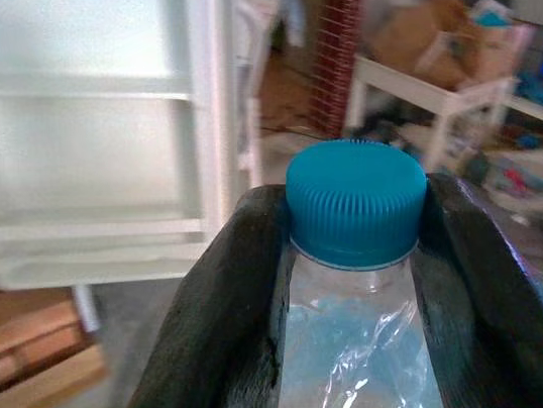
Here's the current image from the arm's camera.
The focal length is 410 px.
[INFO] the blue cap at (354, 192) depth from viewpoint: 0.079 m
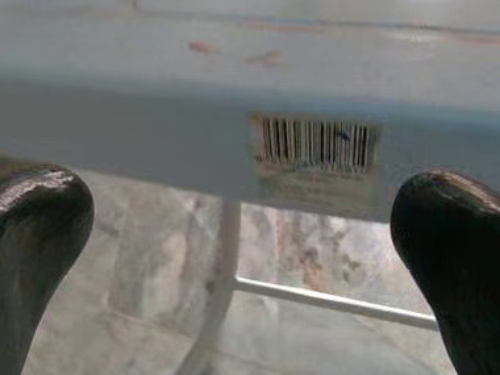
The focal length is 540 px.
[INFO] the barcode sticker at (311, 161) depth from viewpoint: 0.140 m
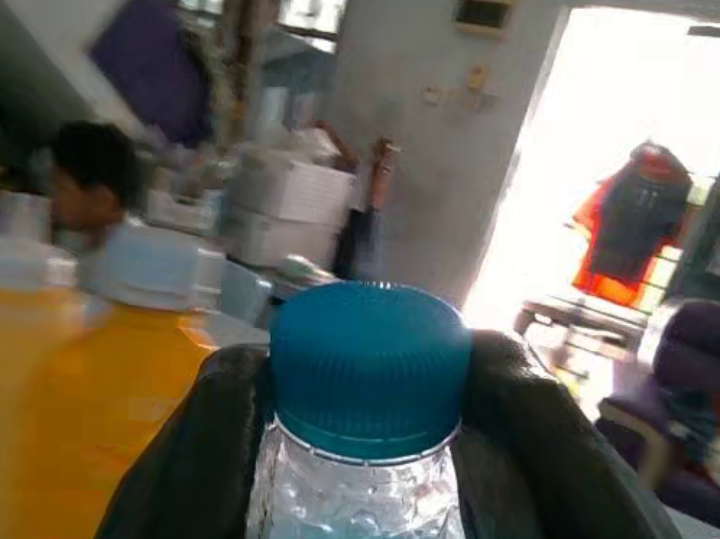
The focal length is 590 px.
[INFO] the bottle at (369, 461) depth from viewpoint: 0.083 m
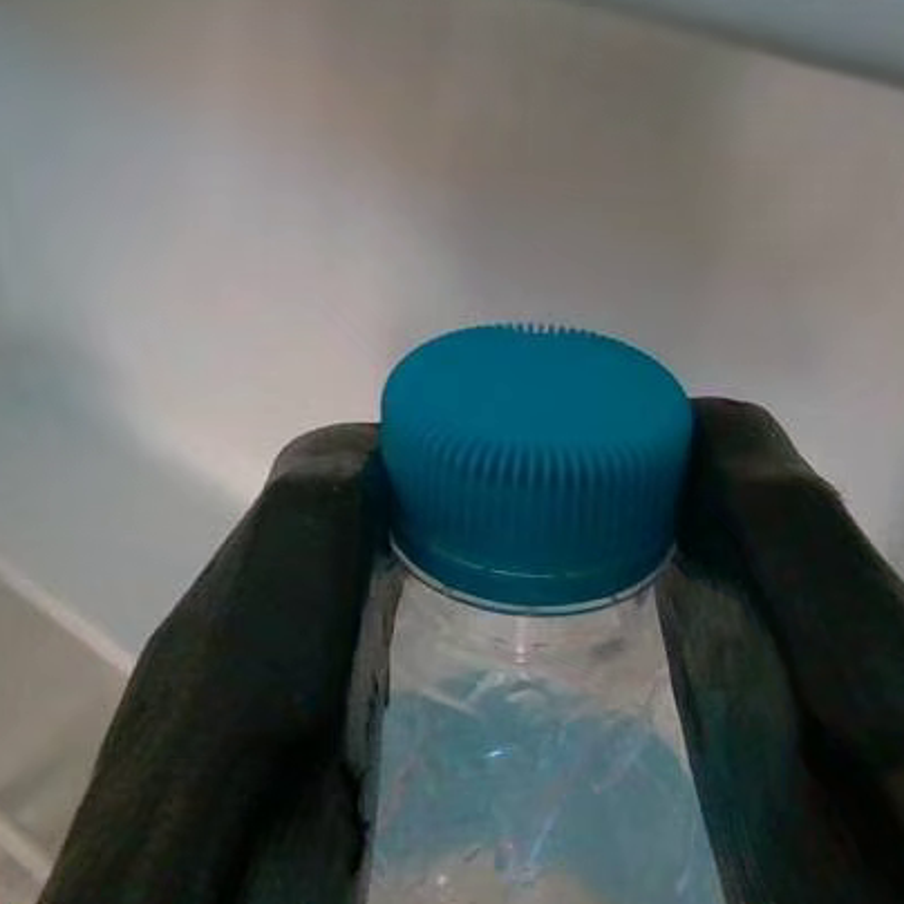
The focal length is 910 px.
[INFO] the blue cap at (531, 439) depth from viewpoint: 0.077 m
